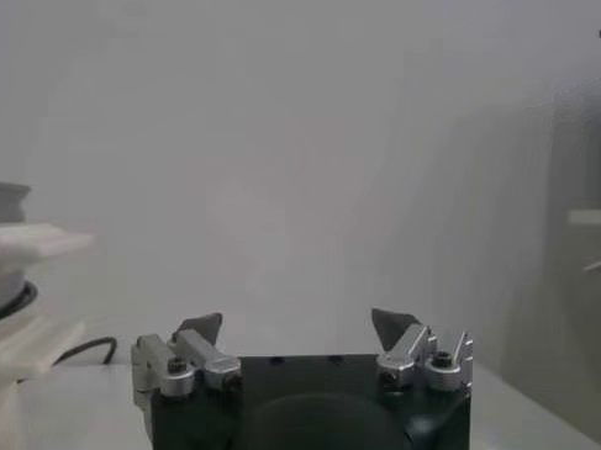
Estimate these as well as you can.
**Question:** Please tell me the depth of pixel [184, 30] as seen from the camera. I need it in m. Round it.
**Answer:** It's 0.51 metres away.

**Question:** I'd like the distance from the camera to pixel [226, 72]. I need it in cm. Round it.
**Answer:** Estimated at 53 centimetres.

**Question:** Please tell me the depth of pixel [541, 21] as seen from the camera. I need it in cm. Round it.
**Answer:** That's 61 centimetres.

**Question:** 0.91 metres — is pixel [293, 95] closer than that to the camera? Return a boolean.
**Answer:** true

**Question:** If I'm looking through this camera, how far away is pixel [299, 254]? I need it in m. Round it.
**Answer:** 0.55 metres.

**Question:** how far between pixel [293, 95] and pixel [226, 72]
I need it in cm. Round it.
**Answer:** I get 9 centimetres.

